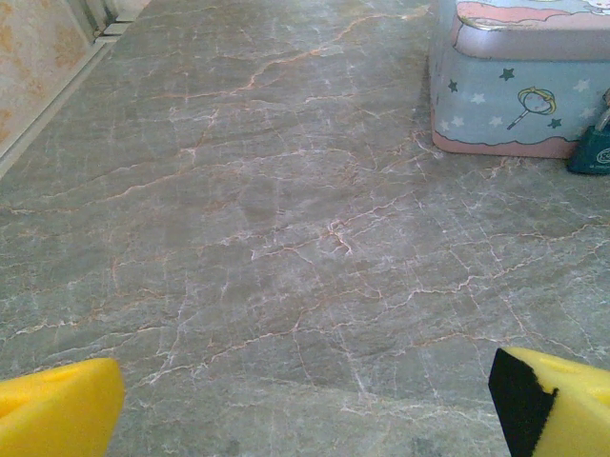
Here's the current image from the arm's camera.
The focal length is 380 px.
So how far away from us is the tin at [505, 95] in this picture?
0.189 m
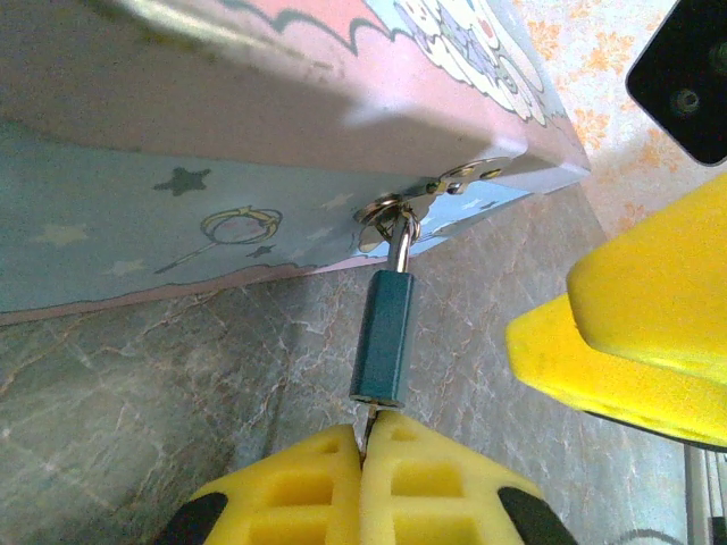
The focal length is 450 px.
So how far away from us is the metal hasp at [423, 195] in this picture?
0.093 m
